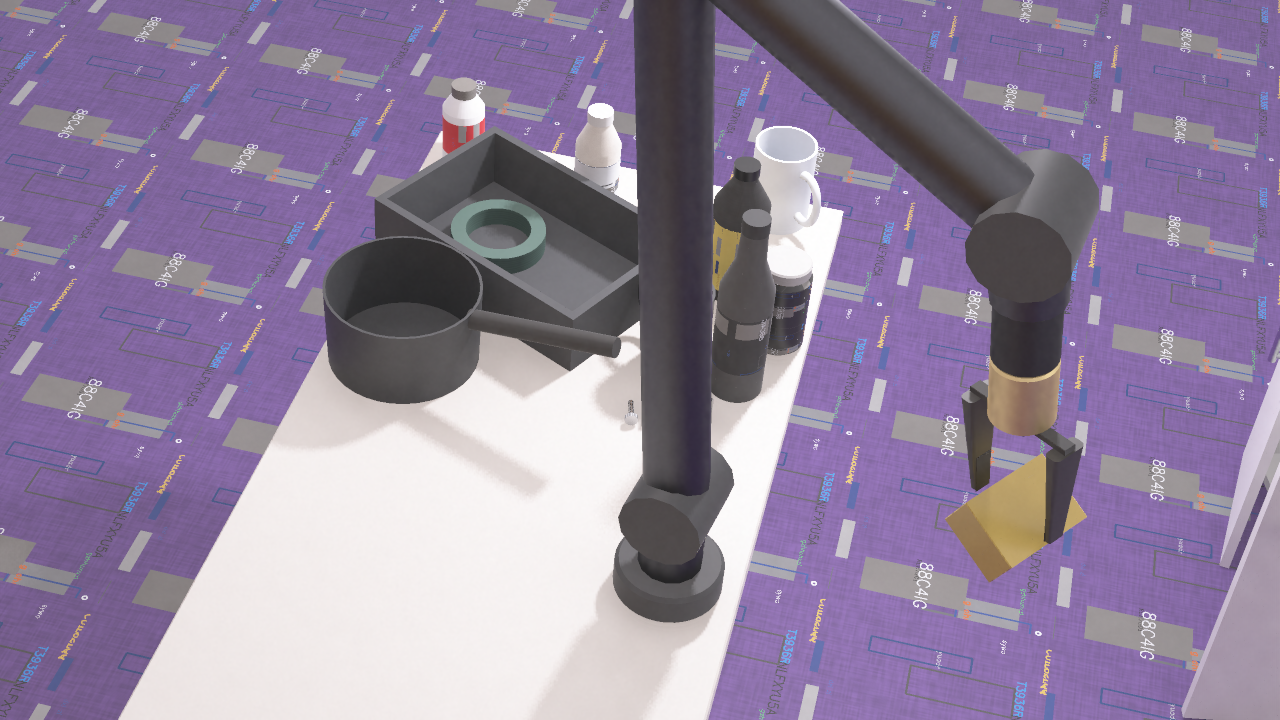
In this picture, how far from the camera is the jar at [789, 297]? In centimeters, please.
About 217 cm.

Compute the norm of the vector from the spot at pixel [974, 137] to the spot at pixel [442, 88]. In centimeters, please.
About 229 cm.

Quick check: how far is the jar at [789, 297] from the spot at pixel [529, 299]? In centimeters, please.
About 28 cm.

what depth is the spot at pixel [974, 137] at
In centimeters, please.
About 150 cm.

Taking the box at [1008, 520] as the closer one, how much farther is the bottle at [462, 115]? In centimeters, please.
About 69 cm.

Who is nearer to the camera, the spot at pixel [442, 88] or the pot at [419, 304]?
The pot at [419, 304].

